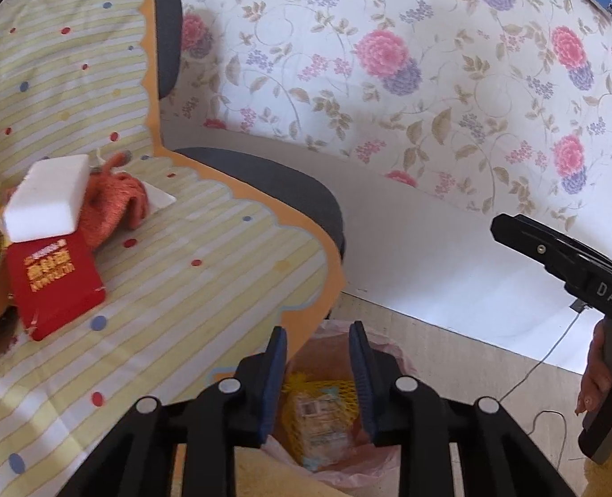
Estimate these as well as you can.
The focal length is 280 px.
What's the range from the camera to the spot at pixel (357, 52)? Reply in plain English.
Its depth is about 46.5 cm.
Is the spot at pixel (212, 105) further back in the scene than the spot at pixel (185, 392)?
Yep.
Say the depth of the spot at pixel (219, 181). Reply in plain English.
Roughly 33.6 cm.
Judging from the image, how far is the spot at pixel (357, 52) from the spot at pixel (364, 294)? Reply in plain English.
Looks like 68.4 cm.
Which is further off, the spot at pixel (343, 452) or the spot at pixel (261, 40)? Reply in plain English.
It would be the spot at pixel (261, 40).
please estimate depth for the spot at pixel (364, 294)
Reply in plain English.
84.8 cm or so.
